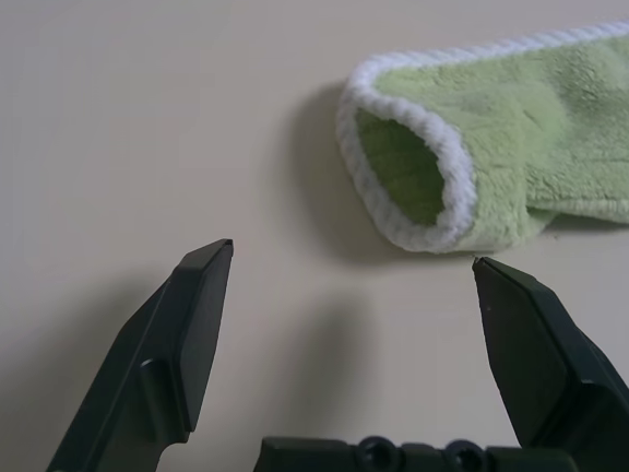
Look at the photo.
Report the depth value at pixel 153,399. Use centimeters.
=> around 8.0 cm
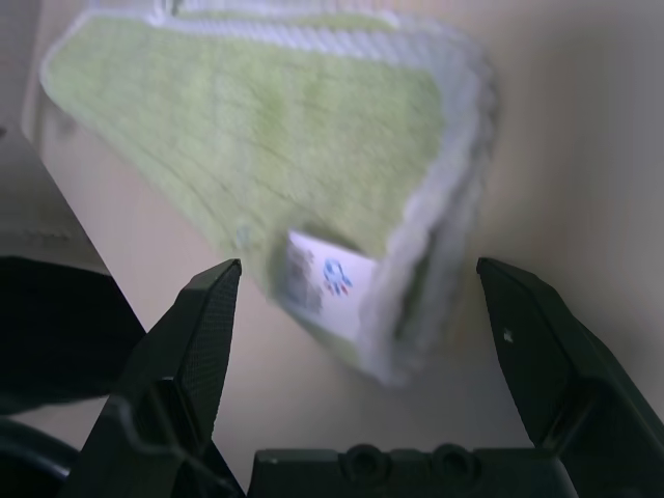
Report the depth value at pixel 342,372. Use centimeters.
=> around 17.0 cm
